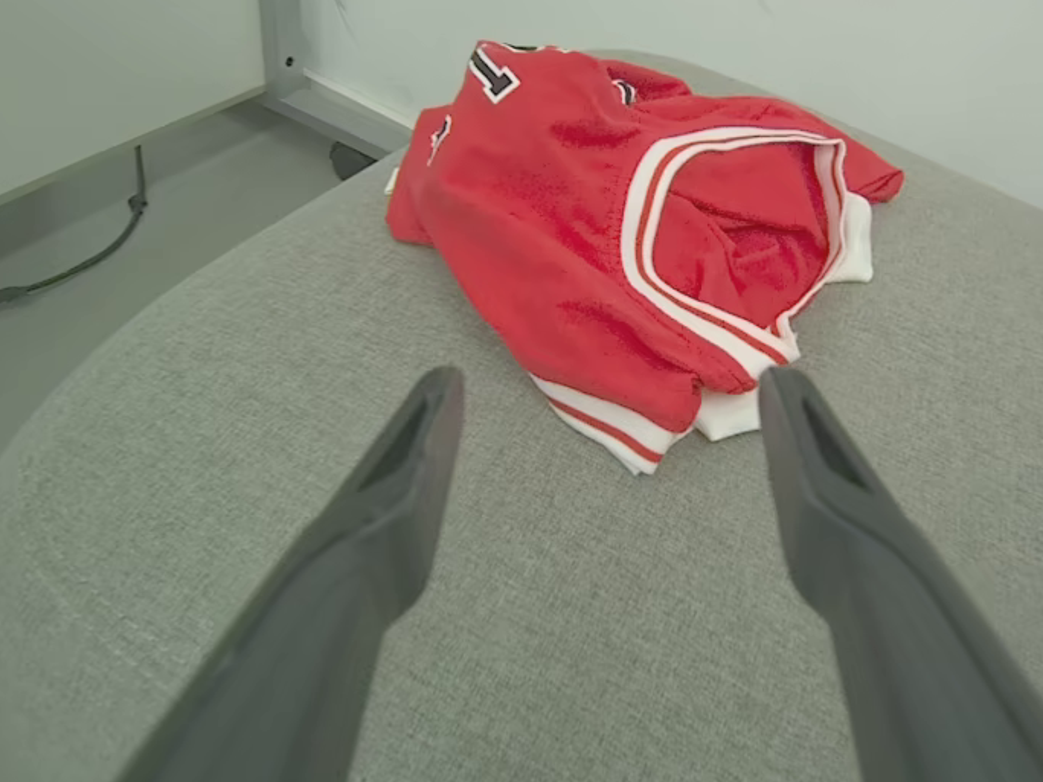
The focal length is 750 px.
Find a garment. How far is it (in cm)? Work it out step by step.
Position in the image: (621, 227)
Opposite edges: (459, 91), (798, 345)
Apparent span = sqrt((798 - 459)^2 + (345 - 91)^2) = 424 px
Actual span: about 15.7 cm
Depth = focal length * actual span / apparent span = 750 * 15.7 / 424 = 27.8 cm
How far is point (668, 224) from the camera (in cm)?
29.9
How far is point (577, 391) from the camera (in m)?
0.249
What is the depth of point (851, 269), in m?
0.336
